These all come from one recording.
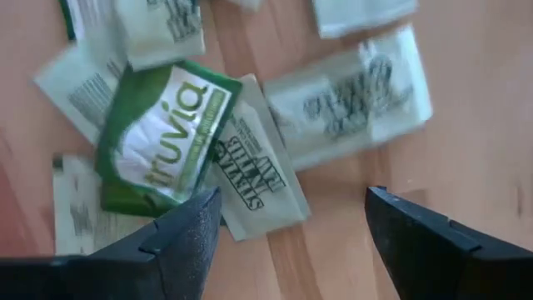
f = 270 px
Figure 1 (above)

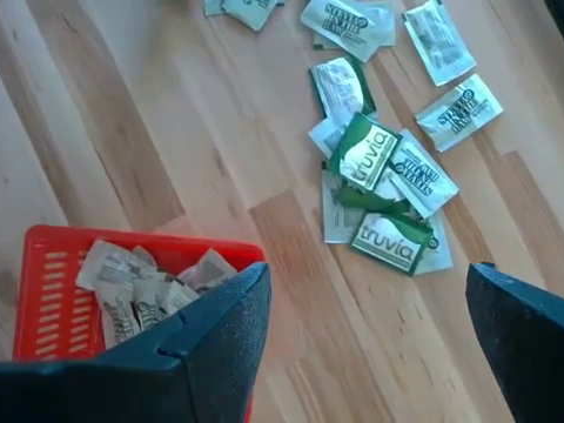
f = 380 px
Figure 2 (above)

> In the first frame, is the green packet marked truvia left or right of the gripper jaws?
Left
